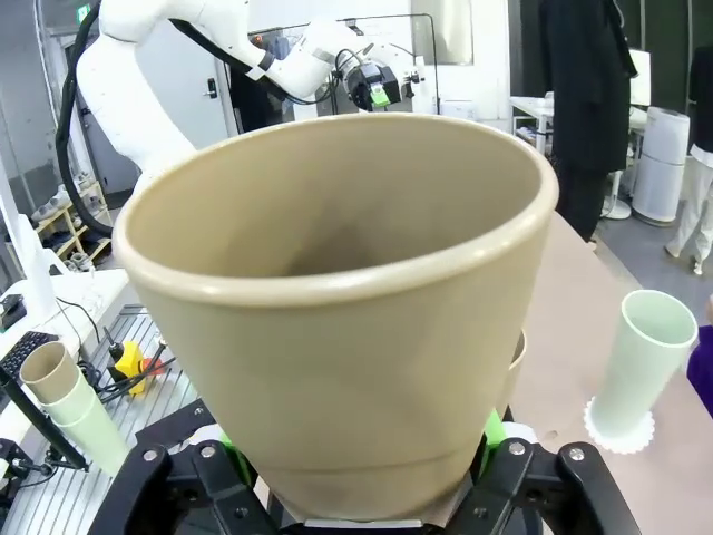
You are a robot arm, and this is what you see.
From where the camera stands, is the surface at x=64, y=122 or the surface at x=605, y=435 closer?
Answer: The closer one is the surface at x=605, y=435.
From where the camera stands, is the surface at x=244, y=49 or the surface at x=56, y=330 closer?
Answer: The closer one is the surface at x=244, y=49.
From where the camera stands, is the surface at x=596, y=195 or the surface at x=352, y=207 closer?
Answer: The closer one is the surface at x=352, y=207.
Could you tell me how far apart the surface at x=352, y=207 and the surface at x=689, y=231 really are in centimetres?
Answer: They're about 282.2cm apart.
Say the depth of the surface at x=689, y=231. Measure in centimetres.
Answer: 194.3cm, roughly.
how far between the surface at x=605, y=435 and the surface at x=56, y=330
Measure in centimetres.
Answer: Straight line: 110.7cm.
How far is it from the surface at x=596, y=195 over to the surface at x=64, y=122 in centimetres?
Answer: I get 234.5cm.
